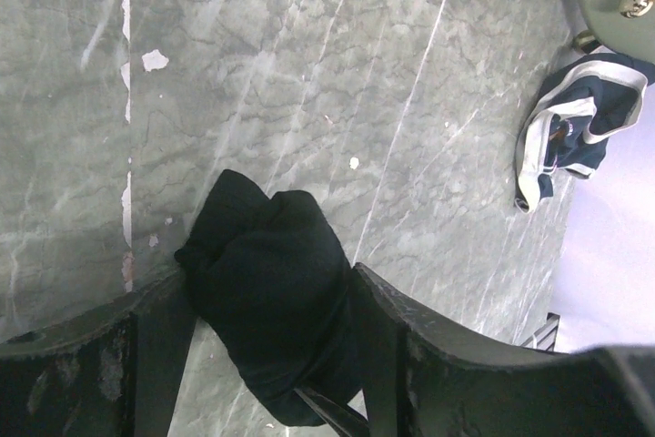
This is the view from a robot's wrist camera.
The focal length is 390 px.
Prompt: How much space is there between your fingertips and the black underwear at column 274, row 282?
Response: I estimate 0.8cm.

